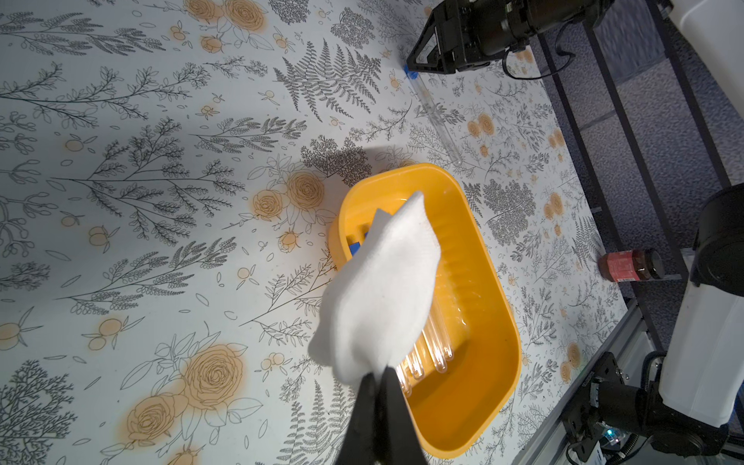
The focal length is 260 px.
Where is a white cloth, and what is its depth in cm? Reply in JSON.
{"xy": [365, 347], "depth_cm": 9.0}
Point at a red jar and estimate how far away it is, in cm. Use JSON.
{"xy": [631, 265], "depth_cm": 50.6}
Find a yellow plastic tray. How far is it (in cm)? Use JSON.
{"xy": [455, 401], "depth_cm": 27.8}
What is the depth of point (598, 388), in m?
0.431
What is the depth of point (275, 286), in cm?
24.2
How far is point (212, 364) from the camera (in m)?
0.207
